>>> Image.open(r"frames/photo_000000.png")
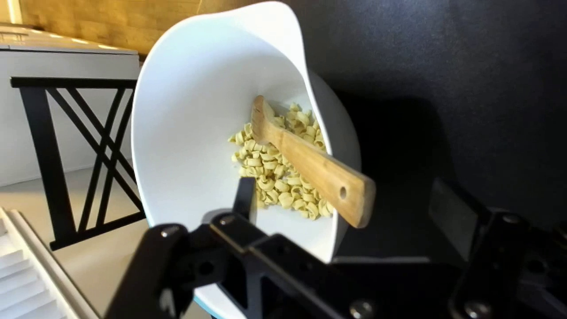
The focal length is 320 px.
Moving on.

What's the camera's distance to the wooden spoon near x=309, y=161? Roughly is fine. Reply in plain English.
Estimated at 9 in.
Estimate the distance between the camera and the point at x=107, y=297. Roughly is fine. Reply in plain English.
Estimated at 39 in.
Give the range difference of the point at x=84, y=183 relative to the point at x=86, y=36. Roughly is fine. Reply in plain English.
Close to -33 in.
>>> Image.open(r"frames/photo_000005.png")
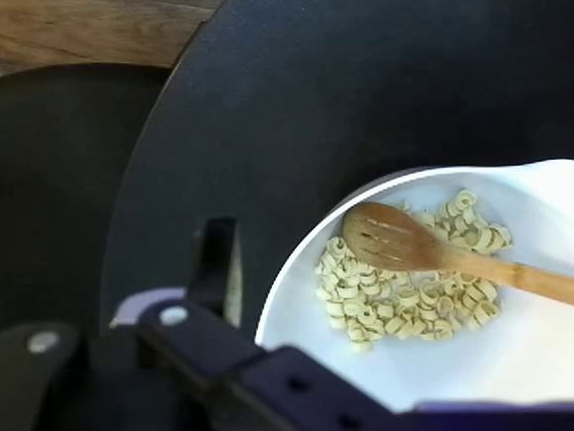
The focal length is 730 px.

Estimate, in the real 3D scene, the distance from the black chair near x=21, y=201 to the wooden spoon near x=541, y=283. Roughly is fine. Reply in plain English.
The distance is about 28 in.
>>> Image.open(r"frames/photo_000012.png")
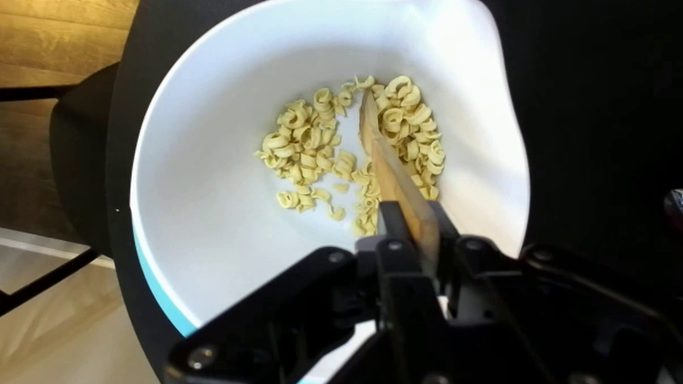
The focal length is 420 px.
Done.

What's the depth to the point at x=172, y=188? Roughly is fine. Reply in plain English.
13 in, roughly.
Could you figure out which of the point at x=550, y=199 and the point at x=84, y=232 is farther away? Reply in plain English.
The point at x=84, y=232 is further.
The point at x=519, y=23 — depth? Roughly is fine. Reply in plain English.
About 15 in.
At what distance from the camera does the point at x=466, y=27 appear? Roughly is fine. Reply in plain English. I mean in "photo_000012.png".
Close to 10 in.
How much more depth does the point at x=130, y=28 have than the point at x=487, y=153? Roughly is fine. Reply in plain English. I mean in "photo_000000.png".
About 71 in.
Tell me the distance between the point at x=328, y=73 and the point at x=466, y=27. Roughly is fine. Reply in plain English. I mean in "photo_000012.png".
About 6 in, straight-line.
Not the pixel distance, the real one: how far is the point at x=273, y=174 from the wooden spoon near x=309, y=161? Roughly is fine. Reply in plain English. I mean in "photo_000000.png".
It's about 9 in.
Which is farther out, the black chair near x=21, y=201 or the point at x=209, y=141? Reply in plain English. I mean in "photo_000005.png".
The black chair near x=21, y=201 is further.
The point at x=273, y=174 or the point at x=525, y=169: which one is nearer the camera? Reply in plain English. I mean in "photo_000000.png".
The point at x=525, y=169, I think.
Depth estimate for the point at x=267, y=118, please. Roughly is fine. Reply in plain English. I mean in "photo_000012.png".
Maybe 16 in.
